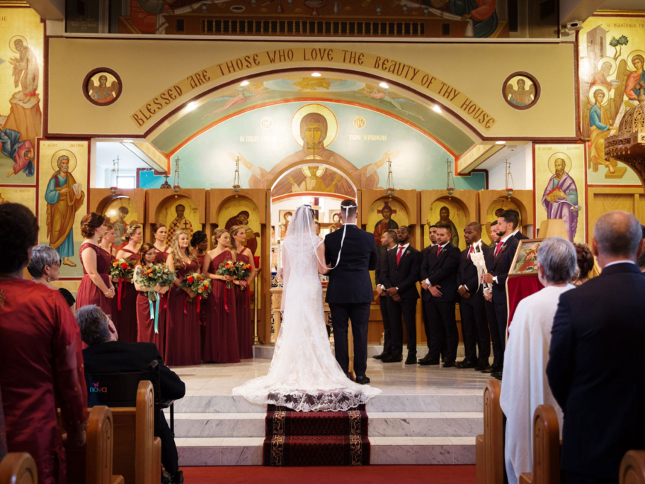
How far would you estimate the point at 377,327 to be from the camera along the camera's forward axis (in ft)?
36.1

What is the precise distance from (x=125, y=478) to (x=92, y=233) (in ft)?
14.4

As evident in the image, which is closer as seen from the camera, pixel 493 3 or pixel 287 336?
pixel 287 336

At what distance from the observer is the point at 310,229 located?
645cm

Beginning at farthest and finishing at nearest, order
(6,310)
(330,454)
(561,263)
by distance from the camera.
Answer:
(330,454) > (561,263) > (6,310)

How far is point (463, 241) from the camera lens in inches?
425

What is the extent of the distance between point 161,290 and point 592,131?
7495 millimetres

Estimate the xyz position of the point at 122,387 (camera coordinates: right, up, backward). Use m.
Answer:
(-1.21, -0.88, -3.65)

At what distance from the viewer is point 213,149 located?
14722 mm

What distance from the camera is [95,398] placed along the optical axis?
143 inches

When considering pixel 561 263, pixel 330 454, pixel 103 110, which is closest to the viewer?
pixel 561 263

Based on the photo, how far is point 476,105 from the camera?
9787 millimetres

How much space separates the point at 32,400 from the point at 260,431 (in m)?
3.52

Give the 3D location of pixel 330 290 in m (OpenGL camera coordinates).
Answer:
(0.09, -0.53, -6.57)

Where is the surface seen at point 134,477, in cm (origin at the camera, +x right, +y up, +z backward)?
(-103, -128, -328)

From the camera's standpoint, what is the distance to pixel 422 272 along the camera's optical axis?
28.4 ft

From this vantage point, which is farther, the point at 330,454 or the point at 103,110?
the point at 103,110

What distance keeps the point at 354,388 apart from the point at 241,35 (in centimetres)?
633

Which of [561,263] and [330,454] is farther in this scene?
[330,454]

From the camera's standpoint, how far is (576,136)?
9.68 meters

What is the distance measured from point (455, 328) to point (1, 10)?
8810 millimetres

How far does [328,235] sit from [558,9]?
20.2ft

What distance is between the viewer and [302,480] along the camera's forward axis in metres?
4.77
